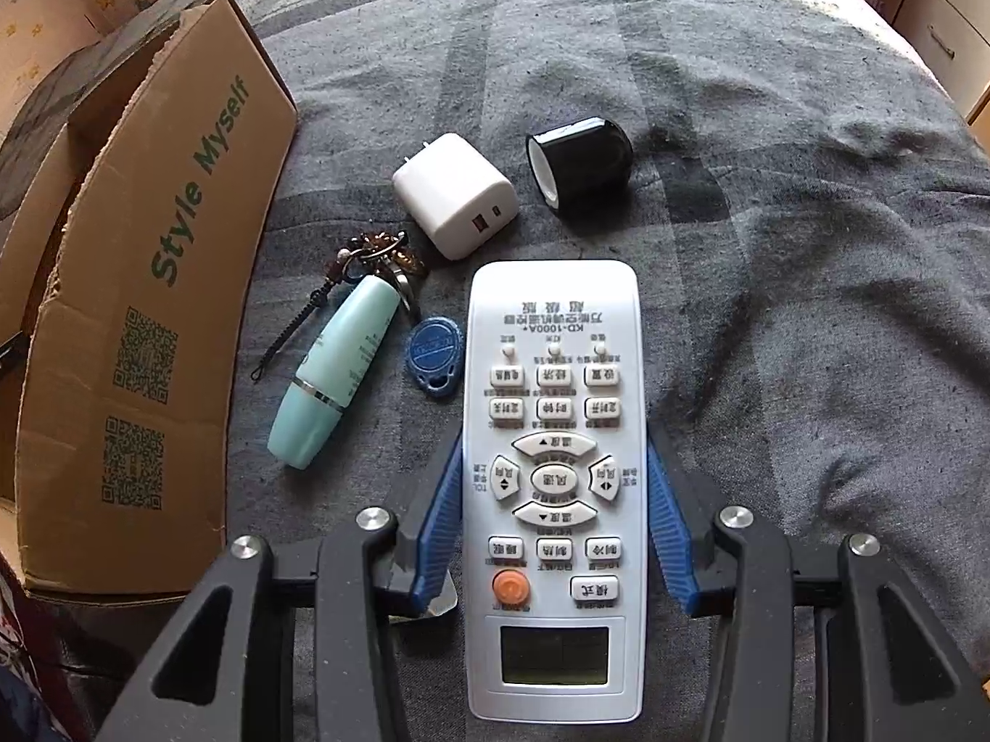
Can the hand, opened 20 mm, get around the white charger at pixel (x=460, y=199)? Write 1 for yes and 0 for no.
0
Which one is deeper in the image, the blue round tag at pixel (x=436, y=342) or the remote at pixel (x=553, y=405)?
the blue round tag
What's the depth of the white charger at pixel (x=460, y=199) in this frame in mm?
roughly 183 mm
